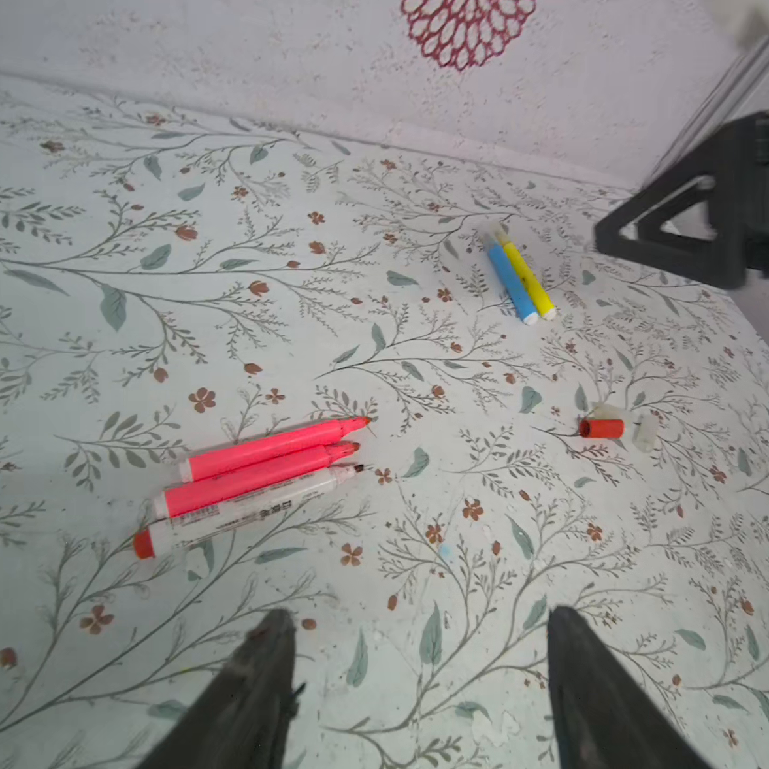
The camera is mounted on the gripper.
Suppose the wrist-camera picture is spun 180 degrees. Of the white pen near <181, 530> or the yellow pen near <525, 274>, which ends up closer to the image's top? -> the white pen
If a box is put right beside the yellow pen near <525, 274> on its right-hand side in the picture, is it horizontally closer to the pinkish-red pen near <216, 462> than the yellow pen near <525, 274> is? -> no
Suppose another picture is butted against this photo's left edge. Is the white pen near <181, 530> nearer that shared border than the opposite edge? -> yes
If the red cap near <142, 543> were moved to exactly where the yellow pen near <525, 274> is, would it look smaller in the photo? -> yes
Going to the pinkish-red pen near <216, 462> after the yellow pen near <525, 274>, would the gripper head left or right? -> left
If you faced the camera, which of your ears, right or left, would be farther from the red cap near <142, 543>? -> left
